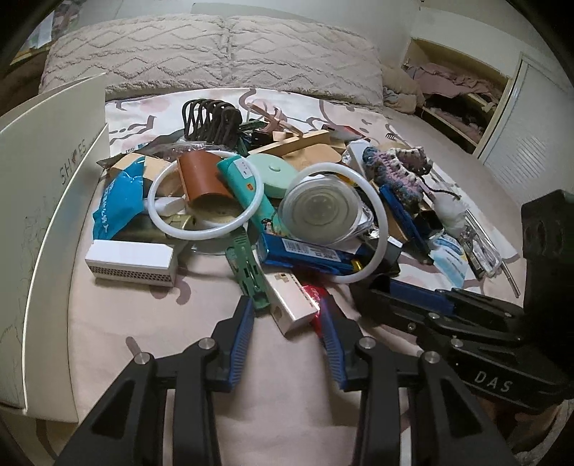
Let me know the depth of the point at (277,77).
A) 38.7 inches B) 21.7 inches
B) 21.7 inches
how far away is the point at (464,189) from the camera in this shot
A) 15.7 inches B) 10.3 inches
A) 15.7 inches
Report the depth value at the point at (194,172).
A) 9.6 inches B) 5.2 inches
B) 5.2 inches
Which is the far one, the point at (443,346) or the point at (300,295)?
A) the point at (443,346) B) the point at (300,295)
B) the point at (300,295)
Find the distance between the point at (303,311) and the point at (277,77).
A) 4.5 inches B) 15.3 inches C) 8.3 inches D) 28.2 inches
D) 28.2 inches
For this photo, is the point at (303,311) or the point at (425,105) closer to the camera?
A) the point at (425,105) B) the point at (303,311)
B) the point at (303,311)
